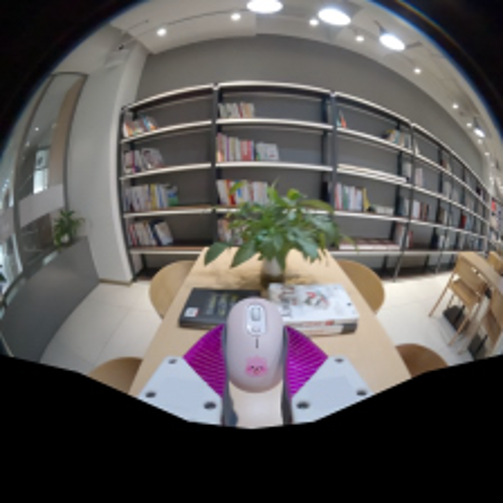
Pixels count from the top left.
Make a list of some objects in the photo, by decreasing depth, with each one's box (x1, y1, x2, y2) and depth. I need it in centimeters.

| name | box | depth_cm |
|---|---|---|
| white book | [155, 222, 173, 245] | 204.4 |
| wooden chair | [337, 260, 386, 312] | 87.9 |
| wooden chair | [148, 260, 195, 319] | 86.8 |
| green potted plant | [204, 182, 346, 287] | 61.4 |
| black book | [180, 287, 260, 330] | 57.7 |
| white book | [269, 283, 359, 335] | 54.4 |
| wooden table | [130, 249, 411, 395] | 42.8 |
| wooden chair | [88, 357, 141, 393] | 37.7 |

